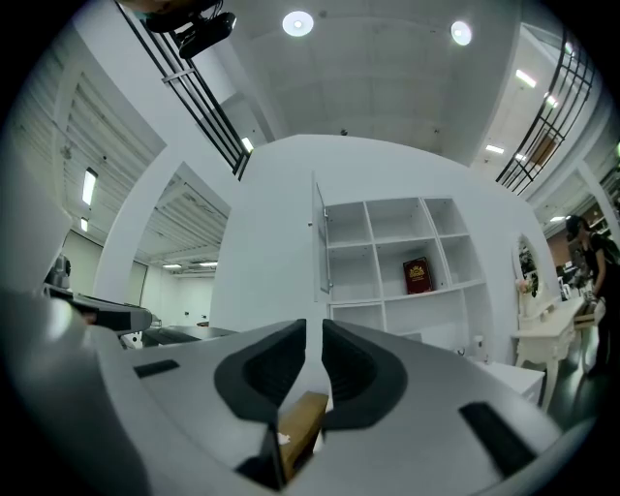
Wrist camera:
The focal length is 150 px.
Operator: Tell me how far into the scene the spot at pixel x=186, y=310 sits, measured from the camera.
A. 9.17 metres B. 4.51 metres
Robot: B.
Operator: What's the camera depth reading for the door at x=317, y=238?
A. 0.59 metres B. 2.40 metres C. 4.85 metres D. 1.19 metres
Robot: A.
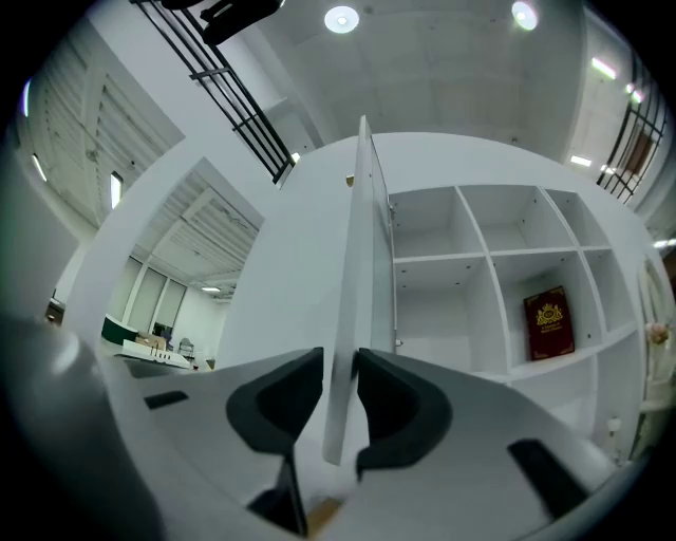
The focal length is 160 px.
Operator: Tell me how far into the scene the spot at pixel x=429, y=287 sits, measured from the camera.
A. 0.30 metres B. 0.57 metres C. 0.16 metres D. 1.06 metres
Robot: B.
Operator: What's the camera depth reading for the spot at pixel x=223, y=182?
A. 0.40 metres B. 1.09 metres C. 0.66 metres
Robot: B.
